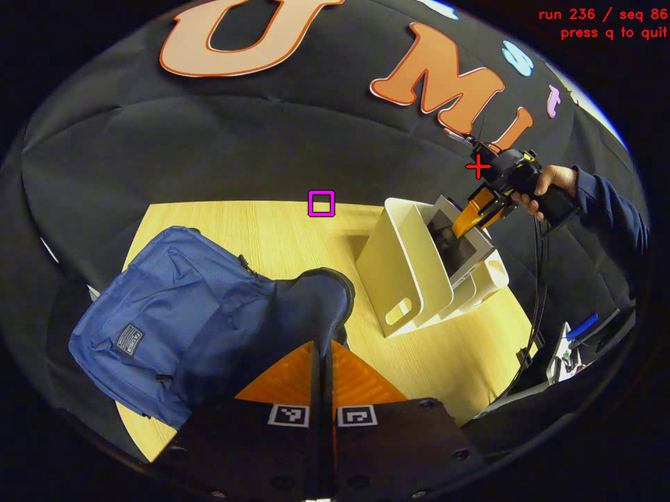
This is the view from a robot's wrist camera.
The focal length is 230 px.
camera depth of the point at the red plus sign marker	69cm
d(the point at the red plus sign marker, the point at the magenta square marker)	64cm
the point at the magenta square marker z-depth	70cm
